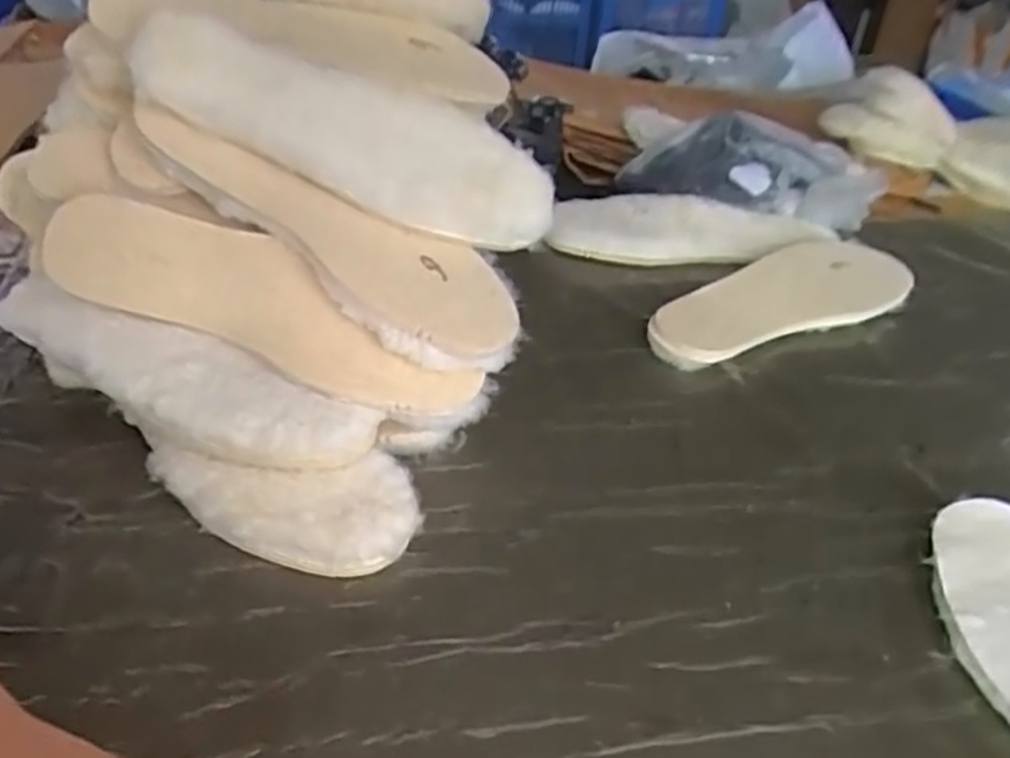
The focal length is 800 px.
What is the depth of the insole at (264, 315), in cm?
48.4
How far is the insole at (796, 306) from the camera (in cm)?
68.3
